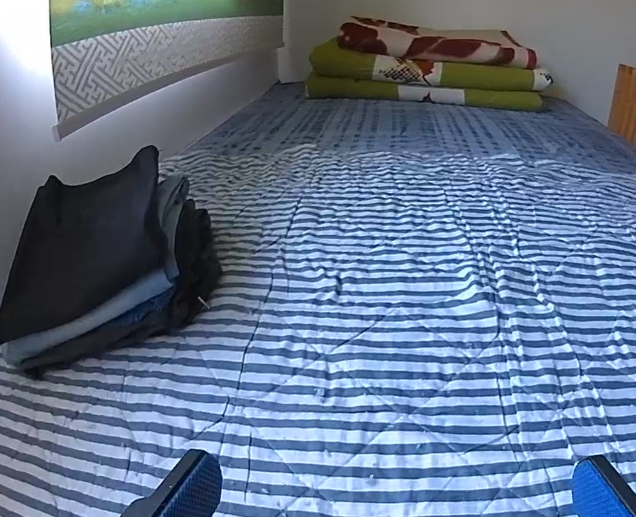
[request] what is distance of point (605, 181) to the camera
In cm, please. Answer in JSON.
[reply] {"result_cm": 85.6}
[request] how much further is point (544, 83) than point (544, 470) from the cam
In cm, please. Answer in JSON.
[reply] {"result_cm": 115.9}
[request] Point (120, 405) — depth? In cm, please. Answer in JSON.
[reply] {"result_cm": 42.1}
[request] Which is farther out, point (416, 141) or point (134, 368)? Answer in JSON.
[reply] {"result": "point (416, 141)"}
